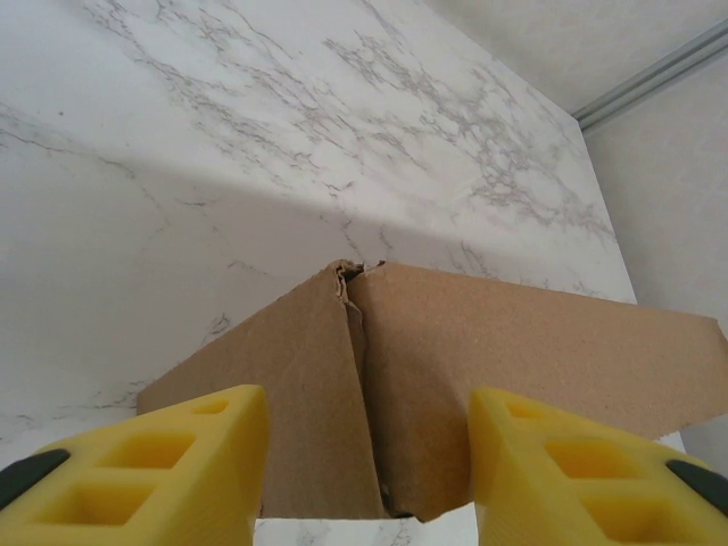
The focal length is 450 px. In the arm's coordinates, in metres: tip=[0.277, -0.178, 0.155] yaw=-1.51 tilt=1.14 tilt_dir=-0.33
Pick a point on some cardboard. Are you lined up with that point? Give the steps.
Cardboard: at (378, 387)
Spot straight below the gripper: (366, 409)
Gap right in the image ≈ -0.001 m
Gap up in the image ≈ 0.004 m
Image right, in the arm's axes = (cos(yaw), sin(yaw)) = (cos(-1.51), sin(-1.51)) = (0.061, -0.998)
Image up, in the arm's axes = (-sin(yaw), cos(yaw)) = (0.998, 0.061)
Move = gap right · image right + gap up · image up = -0.001 · (0.061, -0.998) + 0.004 · (0.998, 0.061) = (0.004, 0.001) m
New position = tip + move = (0.277, -0.178) + (0.004, 0.001) = (0.281, -0.177) m
Length of the move = √(0.004² + 0.001²) = 0.004 m
Lined up (within 0.02 m)? 0.004 < 0.02, so yes
